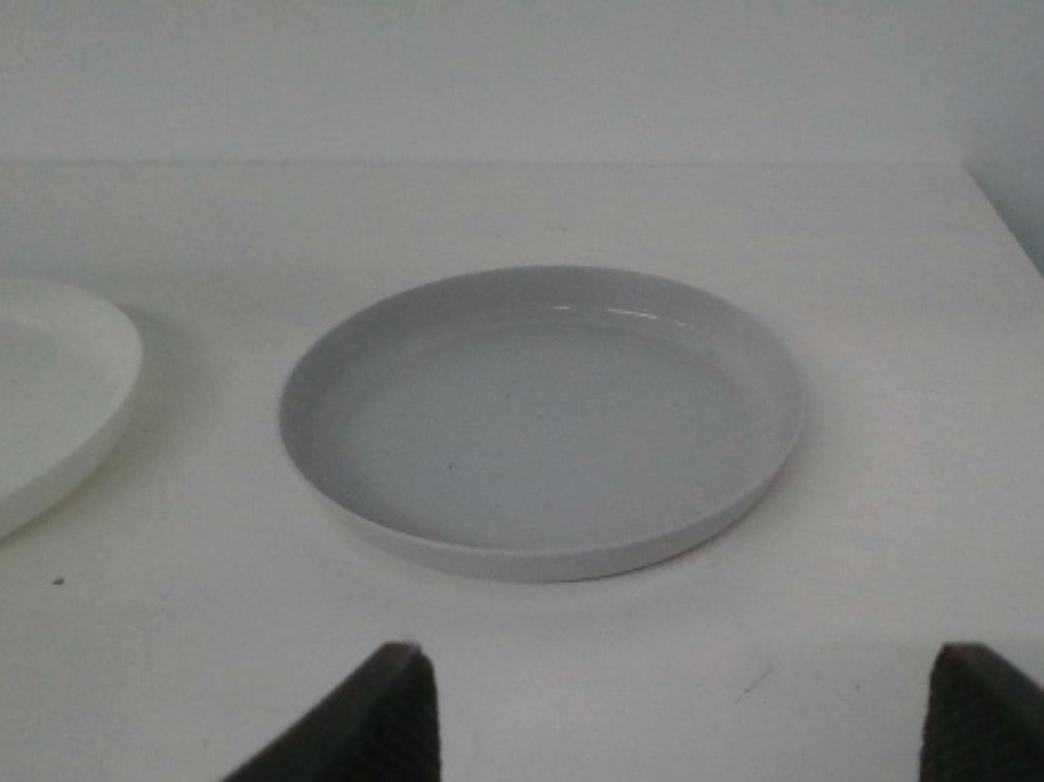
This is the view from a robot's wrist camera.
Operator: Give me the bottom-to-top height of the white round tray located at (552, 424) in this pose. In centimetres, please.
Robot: 1.8cm
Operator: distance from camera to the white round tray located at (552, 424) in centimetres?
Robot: 40.5cm
